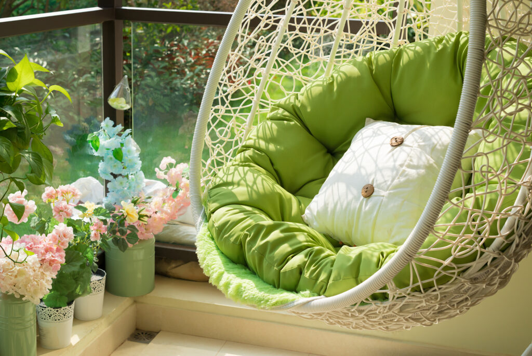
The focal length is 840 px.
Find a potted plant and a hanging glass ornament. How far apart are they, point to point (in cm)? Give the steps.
Potted plant: at (134, 209), depth ≈ 302.4 cm
Hanging glass ornament: at (120, 95), depth ≈ 317.3 cm
Gap across the image ≈ 43.4 cm
Depth gap = 317.3 - 302.4 = 14.9 cm
Total distance = √(gap across the image² + depth gap²) = √(43.4² + 14.9²) = 45.9 cm
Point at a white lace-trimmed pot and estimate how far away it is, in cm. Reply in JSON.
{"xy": [92, 299], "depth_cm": 308.5}
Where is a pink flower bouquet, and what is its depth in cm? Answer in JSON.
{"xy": [151, 207], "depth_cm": 313.6}
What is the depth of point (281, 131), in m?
2.756
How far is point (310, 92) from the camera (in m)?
2.794
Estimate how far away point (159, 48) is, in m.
3.445
